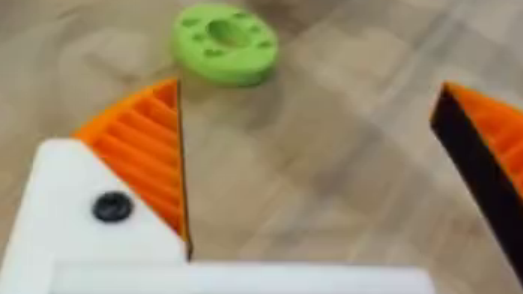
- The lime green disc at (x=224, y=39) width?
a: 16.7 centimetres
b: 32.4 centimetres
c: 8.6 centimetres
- c
